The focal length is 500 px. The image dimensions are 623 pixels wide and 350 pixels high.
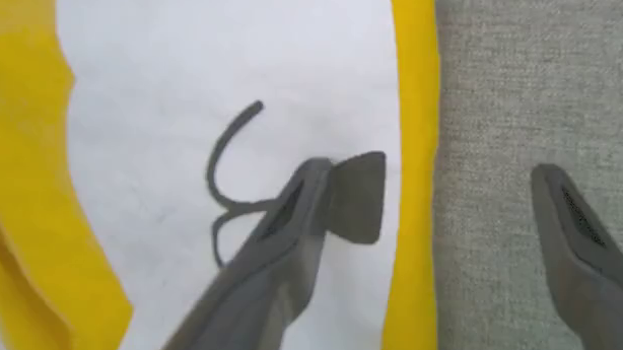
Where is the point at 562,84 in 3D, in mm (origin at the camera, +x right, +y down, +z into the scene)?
(55, -20, 102)

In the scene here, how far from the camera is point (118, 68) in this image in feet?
0.396

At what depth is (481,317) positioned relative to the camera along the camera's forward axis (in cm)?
11.3

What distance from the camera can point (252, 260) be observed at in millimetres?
83

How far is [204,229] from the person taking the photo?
12.3cm

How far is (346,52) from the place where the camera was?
10.1 cm

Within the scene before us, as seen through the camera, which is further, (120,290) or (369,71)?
(120,290)

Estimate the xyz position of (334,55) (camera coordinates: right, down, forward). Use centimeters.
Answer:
(0.5, -2.4, 10.2)

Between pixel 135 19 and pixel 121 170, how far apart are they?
3.6cm

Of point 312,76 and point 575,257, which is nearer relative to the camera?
point 575,257

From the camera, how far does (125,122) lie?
125 millimetres

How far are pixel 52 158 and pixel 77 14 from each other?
37 mm

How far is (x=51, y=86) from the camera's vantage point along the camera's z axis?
0.424ft

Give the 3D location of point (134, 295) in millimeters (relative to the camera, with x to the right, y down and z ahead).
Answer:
(-42, 29, 137)

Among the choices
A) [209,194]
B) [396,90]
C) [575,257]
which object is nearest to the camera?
[575,257]

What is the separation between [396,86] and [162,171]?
2.30 inches

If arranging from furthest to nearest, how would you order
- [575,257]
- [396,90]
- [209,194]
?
[209,194] → [396,90] → [575,257]

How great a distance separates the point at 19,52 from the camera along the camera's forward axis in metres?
0.129

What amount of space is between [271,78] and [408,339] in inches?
2.47

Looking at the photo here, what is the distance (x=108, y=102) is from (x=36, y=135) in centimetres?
2.4

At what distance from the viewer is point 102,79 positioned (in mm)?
123

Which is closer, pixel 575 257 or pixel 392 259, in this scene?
pixel 575 257
